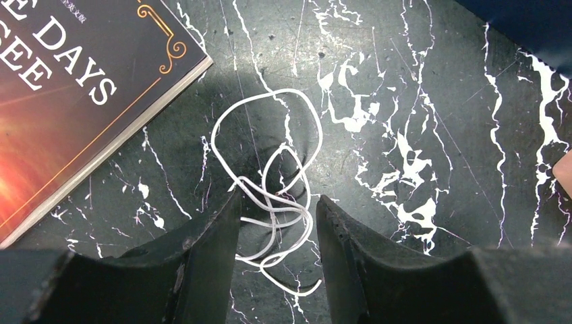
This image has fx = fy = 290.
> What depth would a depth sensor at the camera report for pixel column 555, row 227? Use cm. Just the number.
21.5
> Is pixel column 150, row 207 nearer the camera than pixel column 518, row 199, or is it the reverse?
pixel column 150, row 207
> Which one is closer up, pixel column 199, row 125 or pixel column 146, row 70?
pixel column 146, row 70
